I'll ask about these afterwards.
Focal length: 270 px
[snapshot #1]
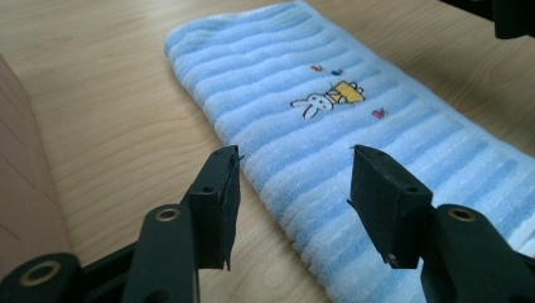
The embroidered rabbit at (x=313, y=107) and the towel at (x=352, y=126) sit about 2.9 centimetres from each other.
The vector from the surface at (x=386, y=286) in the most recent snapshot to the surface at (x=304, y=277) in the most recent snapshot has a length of 3.7 centimetres.
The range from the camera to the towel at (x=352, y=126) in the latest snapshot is 17.6 centimetres.
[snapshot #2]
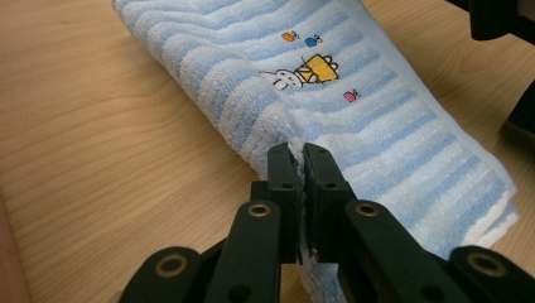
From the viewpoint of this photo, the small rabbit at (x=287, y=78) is 18.3 centimetres away.
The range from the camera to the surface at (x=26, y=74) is 17.8 centimetres.
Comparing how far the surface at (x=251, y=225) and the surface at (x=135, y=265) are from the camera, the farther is the surface at (x=135, y=265).
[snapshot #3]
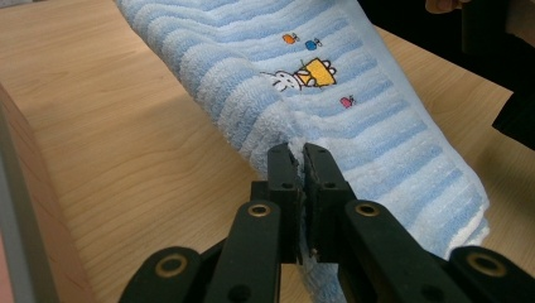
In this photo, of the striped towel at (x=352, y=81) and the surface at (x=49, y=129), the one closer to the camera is the striped towel at (x=352, y=81).
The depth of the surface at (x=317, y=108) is 17.6 centimetres.
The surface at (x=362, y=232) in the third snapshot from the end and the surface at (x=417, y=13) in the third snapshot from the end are 29.5 centimetres apart.
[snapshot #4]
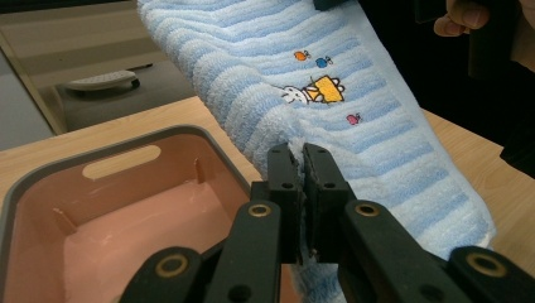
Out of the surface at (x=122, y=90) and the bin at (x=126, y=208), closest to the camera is the bin at (x=126, y=208).
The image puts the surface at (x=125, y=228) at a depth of 31.7 centimetres.
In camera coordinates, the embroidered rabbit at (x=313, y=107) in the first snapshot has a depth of 18.3 centimetres.
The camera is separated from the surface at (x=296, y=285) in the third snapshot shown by 16.6 centimetres.
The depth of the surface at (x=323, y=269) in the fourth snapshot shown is 9.3 centimetres.
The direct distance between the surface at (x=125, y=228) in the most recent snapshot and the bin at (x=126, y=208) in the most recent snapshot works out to 2.8 centimetres.
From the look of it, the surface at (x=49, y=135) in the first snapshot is 18.0 centimetres from the camera.
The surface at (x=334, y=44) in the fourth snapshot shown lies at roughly 20.1 centimetres from the camera.
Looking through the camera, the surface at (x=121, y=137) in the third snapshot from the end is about 15.9 centimetres away.
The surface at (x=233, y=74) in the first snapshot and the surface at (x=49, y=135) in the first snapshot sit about 12.8 centimetres from each other.
